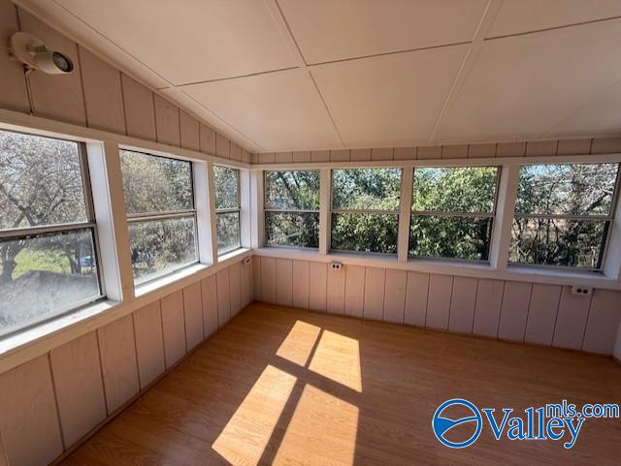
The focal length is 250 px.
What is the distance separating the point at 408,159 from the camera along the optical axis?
268 centimetres

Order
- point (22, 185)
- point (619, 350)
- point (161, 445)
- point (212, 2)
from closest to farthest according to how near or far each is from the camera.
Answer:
point (212, 2)
point (22, 185)
point (161, 445)
point (619, 350)

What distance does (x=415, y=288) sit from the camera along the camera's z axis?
2867mm

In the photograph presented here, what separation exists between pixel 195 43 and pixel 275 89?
538 mm

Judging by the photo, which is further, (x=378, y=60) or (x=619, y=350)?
(x=619, y=350)

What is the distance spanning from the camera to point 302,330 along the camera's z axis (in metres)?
2.82

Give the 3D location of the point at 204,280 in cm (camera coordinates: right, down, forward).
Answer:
(-109, 49, 257)

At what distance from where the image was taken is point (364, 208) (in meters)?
3.05

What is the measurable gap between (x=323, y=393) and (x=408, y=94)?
2.25m

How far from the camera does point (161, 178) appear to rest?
6.95ft

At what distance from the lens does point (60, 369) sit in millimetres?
1409

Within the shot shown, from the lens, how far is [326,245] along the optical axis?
3.18m

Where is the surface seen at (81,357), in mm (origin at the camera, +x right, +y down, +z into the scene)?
(-1374, 753, 1507)

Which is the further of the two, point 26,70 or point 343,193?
point 343,193

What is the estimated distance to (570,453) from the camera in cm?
152

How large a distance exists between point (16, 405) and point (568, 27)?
3094mm

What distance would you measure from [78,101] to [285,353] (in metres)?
2.40

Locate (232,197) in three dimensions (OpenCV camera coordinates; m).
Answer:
(-0.99, -0.45, 3.17)

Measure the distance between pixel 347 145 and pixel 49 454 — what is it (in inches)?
124

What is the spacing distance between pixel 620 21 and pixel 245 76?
1.77 meters

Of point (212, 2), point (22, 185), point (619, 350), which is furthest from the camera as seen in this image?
point (619, 350)

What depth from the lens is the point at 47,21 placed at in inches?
47.3

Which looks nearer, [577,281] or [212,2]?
[212,2]
